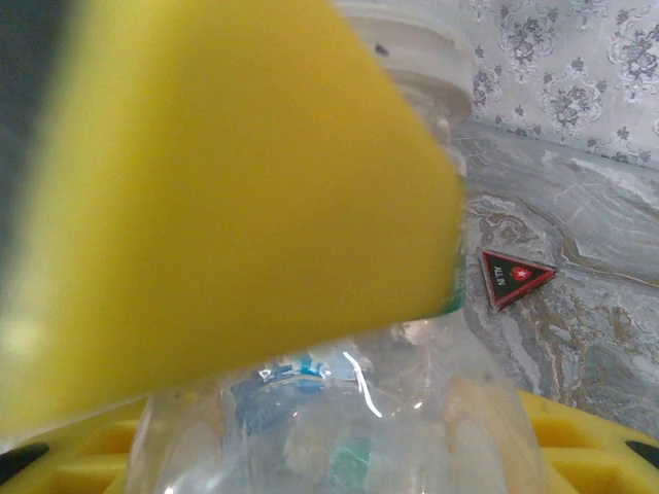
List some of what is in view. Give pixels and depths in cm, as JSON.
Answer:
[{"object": "small red-and-black triangle", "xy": [515, 276], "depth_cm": 33.6}]

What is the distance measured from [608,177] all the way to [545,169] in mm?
58

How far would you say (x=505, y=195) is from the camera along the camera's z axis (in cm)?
41.9

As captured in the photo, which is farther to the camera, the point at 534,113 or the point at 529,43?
the point at 534,113

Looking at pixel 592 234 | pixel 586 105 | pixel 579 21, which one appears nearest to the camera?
pixel 592 234

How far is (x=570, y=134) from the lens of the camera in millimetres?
461

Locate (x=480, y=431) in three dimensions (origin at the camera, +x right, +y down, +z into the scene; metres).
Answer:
(0.025, 0.031, 0.066)

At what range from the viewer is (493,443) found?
6.3 centimetres

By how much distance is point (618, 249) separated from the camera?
1.114 ft

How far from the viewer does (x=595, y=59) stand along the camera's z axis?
0.40 metres

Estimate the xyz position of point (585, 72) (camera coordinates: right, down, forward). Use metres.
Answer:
(0.262, -0.180, 0.410)

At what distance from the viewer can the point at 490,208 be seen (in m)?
0.41

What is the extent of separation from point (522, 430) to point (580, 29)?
455 mm

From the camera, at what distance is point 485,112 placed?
0.53m

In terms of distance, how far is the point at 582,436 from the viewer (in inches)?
2.49

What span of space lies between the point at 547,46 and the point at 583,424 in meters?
0.47

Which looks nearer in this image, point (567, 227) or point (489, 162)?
point (567, 227)

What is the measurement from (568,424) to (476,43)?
518 mm
